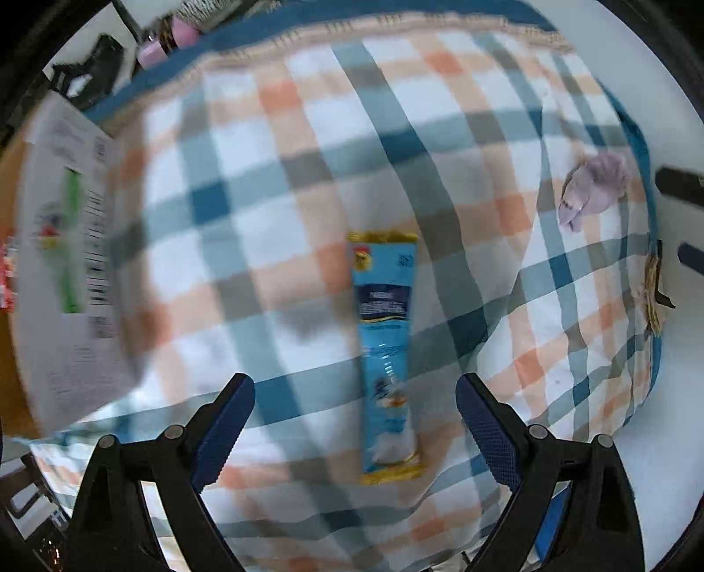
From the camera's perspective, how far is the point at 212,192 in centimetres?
16.3

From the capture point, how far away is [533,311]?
19.8cm

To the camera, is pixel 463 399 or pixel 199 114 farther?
pixel 199 114

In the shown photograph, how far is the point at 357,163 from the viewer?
0.562ft

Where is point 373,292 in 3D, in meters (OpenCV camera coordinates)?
(0.012, -0.004, 0.165)

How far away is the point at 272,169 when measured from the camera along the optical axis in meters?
0.168

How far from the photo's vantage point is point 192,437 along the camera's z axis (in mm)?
63

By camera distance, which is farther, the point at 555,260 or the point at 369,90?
the point at 555,260

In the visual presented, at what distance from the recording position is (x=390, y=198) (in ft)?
0.570

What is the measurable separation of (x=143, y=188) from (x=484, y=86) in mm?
304

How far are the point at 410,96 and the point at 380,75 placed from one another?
0.034 metres

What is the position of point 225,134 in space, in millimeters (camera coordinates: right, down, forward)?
(-99, -125, 161)

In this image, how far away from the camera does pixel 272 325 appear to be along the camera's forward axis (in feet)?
0.560

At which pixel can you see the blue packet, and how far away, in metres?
(387, 352), 0.169 metres

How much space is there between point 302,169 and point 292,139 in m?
0.027

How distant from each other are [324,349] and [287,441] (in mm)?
78

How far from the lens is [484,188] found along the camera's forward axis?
0.581ft
